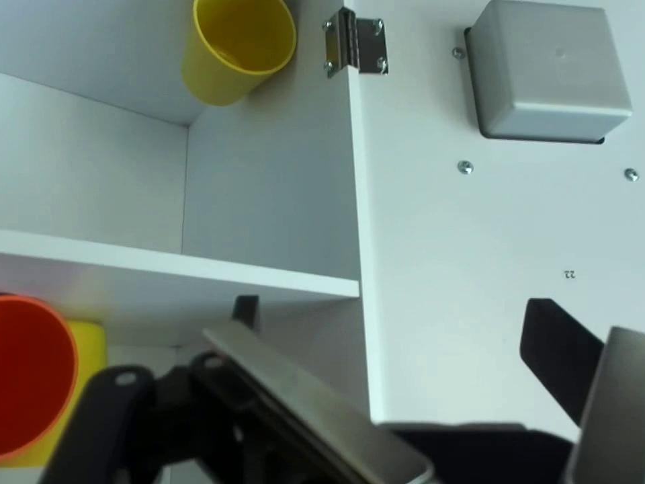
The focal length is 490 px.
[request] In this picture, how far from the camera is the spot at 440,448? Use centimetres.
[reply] 8.7 cm
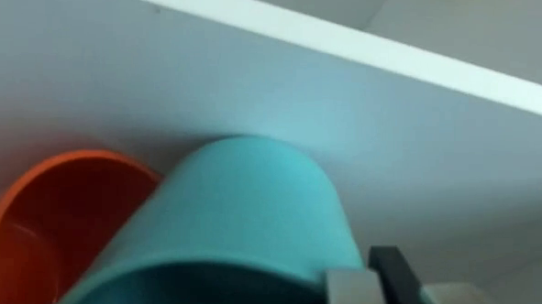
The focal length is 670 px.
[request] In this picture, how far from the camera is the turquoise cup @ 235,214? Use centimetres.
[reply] 14.8 cm
